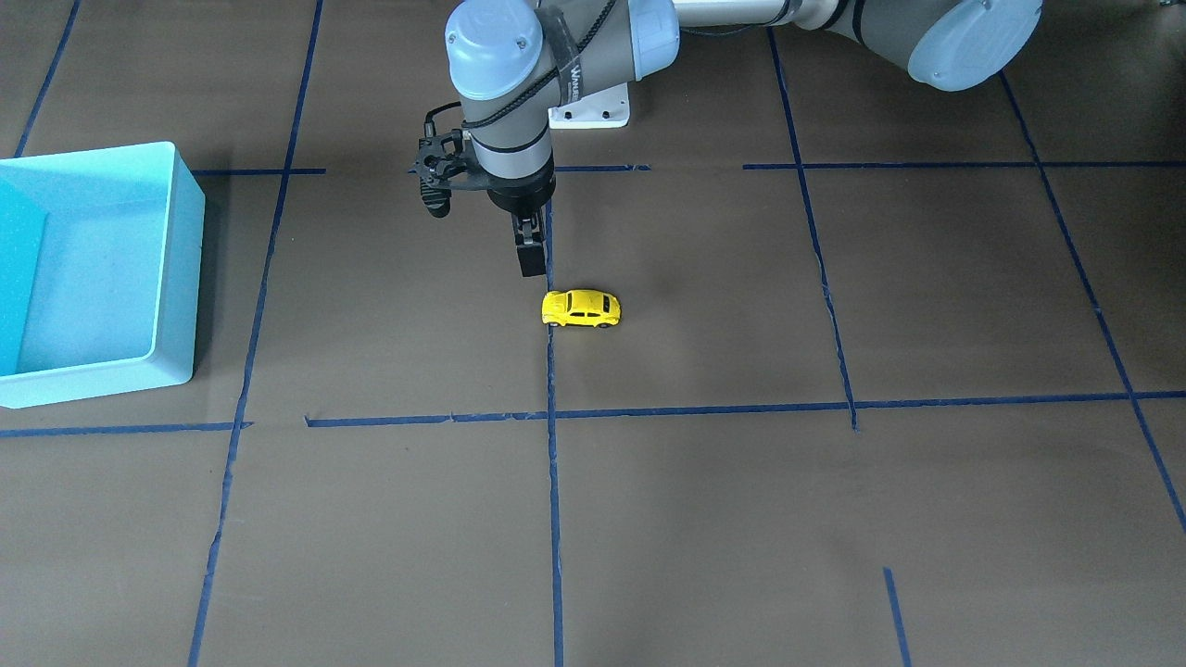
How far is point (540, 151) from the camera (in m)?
0.599
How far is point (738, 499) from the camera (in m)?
0.798
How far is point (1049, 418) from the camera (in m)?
0.862
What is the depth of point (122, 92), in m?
1.019
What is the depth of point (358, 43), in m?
1.082
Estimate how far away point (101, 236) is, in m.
0.913
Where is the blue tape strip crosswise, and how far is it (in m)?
(1073, 402), 0.875 m
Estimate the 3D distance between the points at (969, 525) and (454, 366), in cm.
68.9
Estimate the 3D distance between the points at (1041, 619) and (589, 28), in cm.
82.4
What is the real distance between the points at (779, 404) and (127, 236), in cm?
94.2
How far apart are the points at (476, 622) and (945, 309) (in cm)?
76.1
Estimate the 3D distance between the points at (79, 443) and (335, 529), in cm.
34.2
